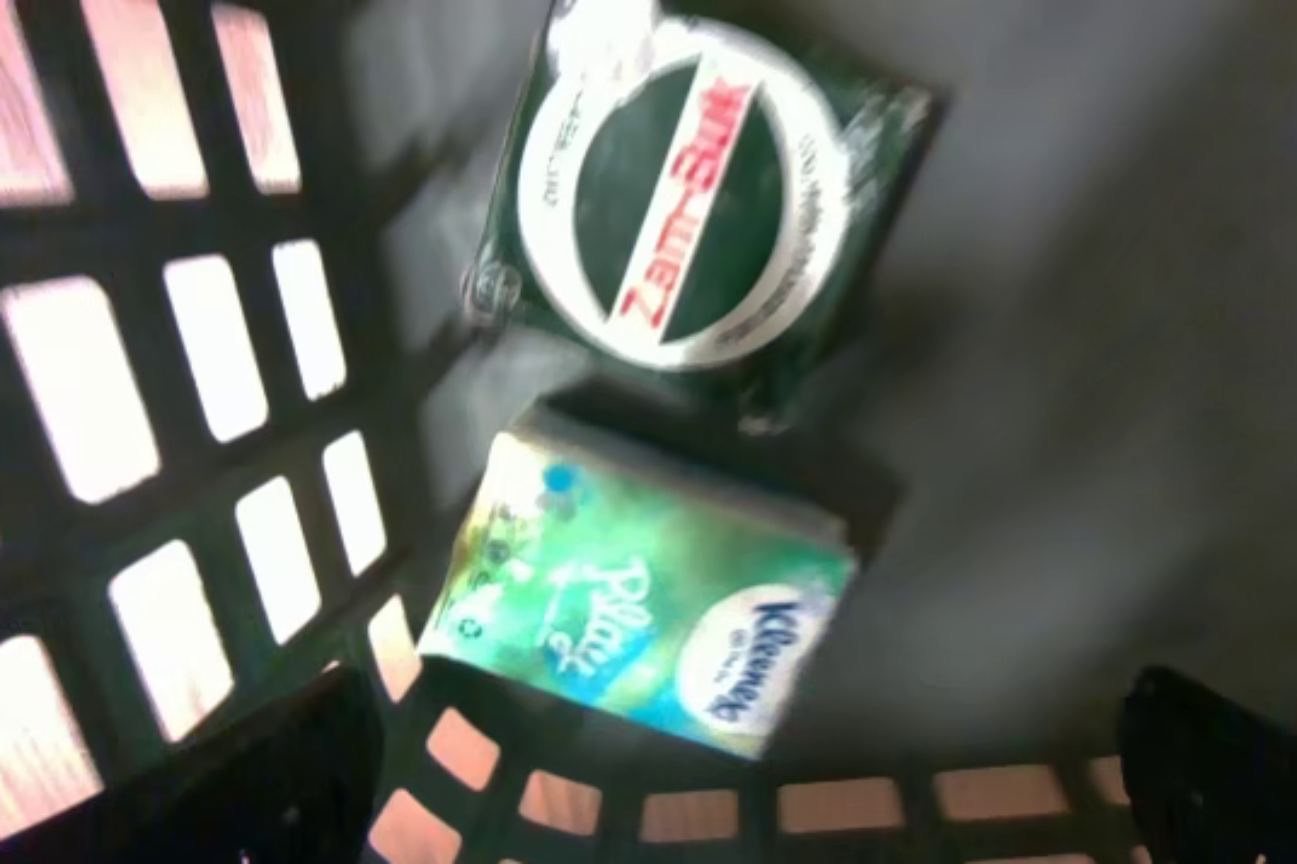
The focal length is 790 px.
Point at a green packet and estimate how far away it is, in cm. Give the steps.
Pixel: (707, 156)
Edges: (510, 132), (871, 251)
Size in pixels = √((871 − 510)² + (251 − 132)²) = 380 px
Real size ≈ 6.5 cm
Depth = focal length × real size / size in pixels = 790 × 6.5 / 380 = 13.5 cm
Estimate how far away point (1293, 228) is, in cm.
16.0
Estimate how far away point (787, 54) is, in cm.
12.7
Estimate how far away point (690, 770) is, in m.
0.183
